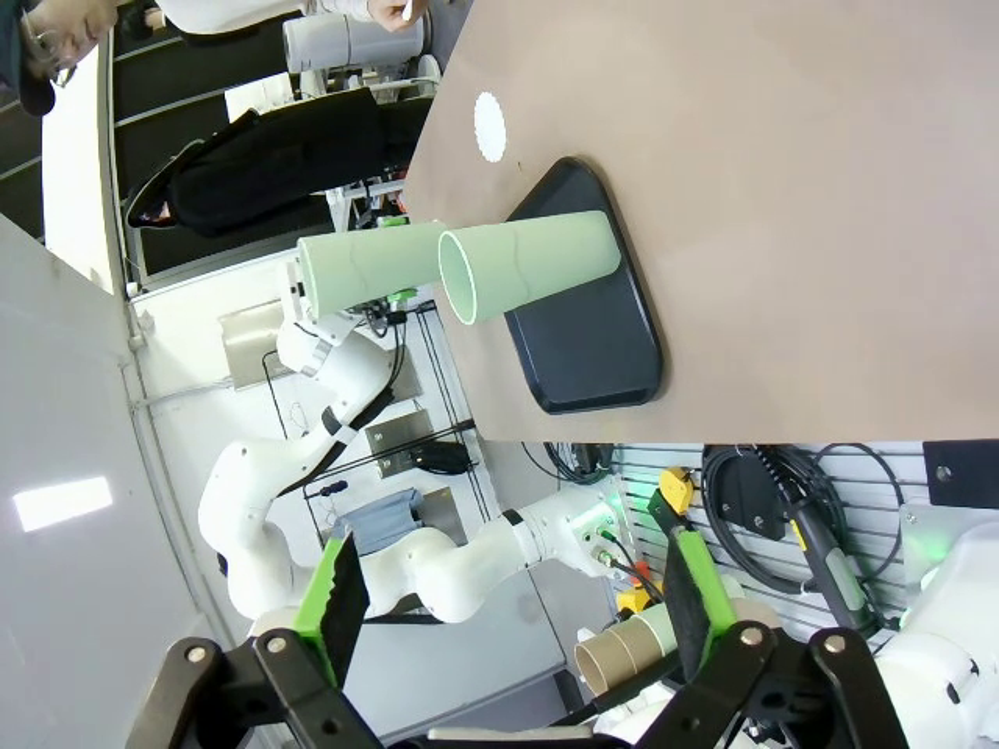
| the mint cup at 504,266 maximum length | 16.9 centimetres |
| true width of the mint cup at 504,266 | 7.2 centimetres |
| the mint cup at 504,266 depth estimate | 47.4 centimetres |
